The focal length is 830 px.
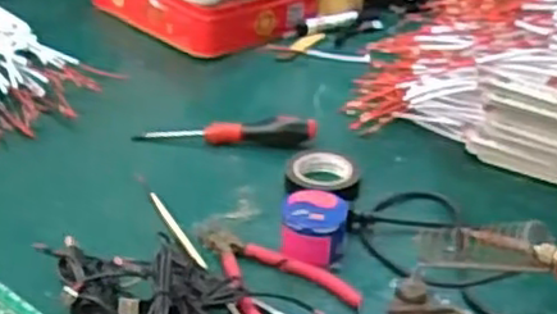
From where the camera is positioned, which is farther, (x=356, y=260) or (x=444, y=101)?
(x=444, y=101)

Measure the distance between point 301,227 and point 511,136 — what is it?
9.75 inches

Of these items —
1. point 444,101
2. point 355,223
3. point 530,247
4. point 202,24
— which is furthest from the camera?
point 202,24

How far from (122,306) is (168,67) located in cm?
47.3

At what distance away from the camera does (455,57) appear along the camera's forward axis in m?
0.777

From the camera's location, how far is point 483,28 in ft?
2.534

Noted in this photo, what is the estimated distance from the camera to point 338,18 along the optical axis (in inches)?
42.35

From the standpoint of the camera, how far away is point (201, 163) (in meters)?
0.801

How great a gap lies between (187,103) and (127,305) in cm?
42.5

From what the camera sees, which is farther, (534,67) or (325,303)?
(534,67)

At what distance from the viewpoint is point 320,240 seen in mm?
654

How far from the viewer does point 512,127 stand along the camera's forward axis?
2.530ft

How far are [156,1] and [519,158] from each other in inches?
18.53

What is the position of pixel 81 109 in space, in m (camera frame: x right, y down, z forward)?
(-0.205, -0.049, 0.861)

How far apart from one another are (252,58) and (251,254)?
37.9 centimetres

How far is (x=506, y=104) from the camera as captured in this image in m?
0.765

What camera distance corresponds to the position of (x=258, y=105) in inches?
39.27

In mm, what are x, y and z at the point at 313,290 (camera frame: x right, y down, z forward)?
(27, 104, 643)

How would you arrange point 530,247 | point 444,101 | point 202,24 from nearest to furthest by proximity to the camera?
point 530,247 → point 444,101 → point 202,24

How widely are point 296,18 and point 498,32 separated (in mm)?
340

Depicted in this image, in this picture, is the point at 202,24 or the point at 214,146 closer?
the point at 214,146

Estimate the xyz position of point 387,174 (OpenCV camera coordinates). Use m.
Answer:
(0.102, 0.017, 0.785)

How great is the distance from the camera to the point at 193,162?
0.804 m
